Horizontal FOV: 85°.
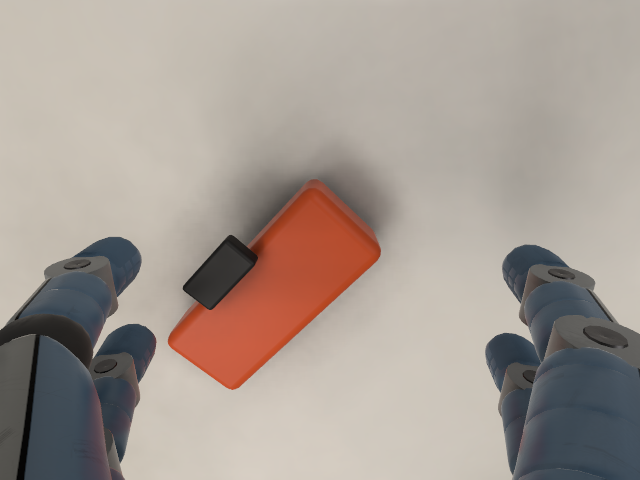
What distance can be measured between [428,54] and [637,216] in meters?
0.15

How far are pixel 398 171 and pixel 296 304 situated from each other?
89 mm

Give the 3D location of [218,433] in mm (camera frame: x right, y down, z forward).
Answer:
(-74, 140, 251)

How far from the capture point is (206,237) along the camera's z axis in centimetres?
20.1

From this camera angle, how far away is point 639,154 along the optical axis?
0.18 metres

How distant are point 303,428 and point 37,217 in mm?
217

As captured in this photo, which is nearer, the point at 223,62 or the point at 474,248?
the point at 223,62

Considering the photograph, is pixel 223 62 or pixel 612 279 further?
pixel 612 279

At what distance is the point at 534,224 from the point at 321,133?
129 millimetres

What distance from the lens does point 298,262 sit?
16.7 centimetres

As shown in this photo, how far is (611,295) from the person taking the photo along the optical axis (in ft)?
0.68

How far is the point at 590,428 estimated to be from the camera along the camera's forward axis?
0.05 metres

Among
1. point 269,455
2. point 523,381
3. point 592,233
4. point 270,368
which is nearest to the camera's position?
point 523,381

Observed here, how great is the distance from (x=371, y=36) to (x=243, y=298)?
142 millimetres

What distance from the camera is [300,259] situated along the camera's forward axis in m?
0.17

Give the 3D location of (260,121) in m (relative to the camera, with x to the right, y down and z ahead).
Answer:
(-0.031, -0.061, 0.180)

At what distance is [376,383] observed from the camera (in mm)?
233

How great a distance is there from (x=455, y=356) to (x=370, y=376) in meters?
0.06

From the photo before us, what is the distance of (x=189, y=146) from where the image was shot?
7.27 inches

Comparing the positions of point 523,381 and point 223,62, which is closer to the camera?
point 523,381

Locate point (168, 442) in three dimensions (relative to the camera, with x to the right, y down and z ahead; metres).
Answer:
(-0.112, 0.149, 0.255)

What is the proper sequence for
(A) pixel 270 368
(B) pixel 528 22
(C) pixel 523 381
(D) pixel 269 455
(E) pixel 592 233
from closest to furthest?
(C) pixel 523 381, (B) pixel 528 22, (E) pixel 592 233, (A) pixel 270 368, (D) pixel 269 455

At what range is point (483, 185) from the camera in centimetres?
18.8
